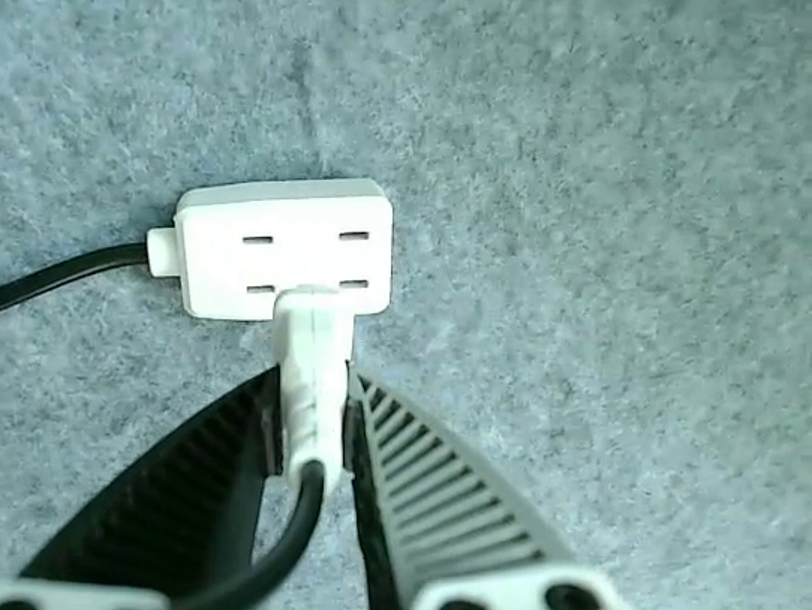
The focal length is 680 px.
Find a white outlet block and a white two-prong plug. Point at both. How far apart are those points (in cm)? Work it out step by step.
White outlet block: pixel (285, 236), depth: about 15.1 cm
White two-prong plug: pixel (309, 333), depth: about 12.1 cm
Gap in the image plane: about 2.1 cm
Depth gap = 15.1 - 12.1 = 3.0 cm
Straight-line distance = sqrt(gap in the image plane^2 + depth gap^2) = sqrt(2.1^2 + 3.0^2) = 3.7 cm
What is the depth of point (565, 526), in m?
0.230
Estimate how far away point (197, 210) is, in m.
0.149
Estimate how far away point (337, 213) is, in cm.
15.1
